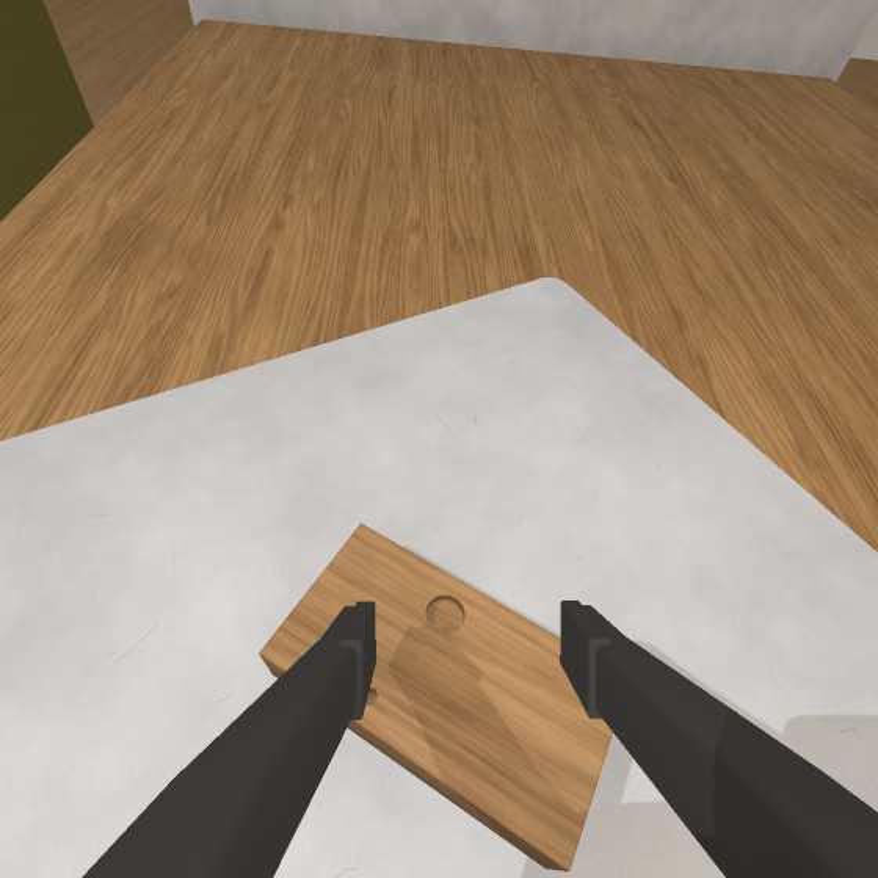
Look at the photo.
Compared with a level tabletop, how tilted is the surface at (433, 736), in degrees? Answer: 0
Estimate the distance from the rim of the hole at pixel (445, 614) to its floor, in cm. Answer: 0.5
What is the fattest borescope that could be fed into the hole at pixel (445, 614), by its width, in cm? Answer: 1.4
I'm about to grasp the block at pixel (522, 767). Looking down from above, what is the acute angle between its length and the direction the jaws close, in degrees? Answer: 30
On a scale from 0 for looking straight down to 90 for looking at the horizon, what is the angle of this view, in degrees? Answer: 39
